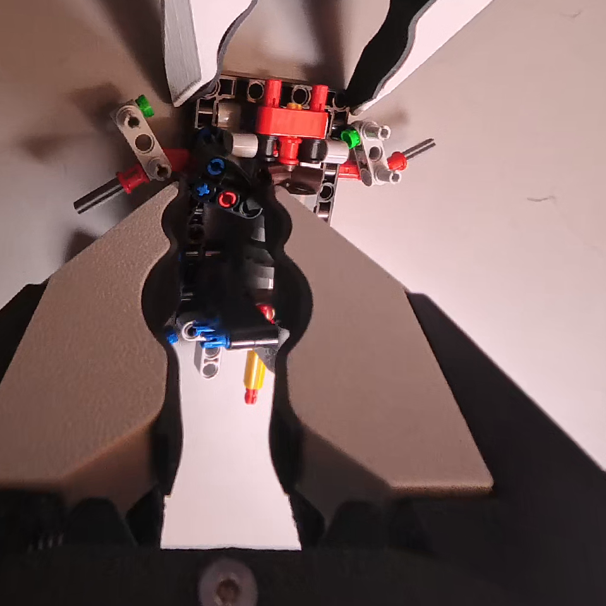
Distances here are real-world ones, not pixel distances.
Measure pixel (251, 337) to pixel (185, 461), straight line. A rough figure will do. Write numbers in words.
=> nine centimetres
Which lies at the greater depth: pixel (594, 500) or pixel (241, 174)?
=> pixel (241, 174)
Depth of pixel (251, 337) from the viewer? A rough figure will do. Write numbers in words.
=> fifteen centimetres
Between pixel (83, 85) and pixel (371, 33), how far is it? A rough figure will do. Write numbers in words.
=> ten centimetres
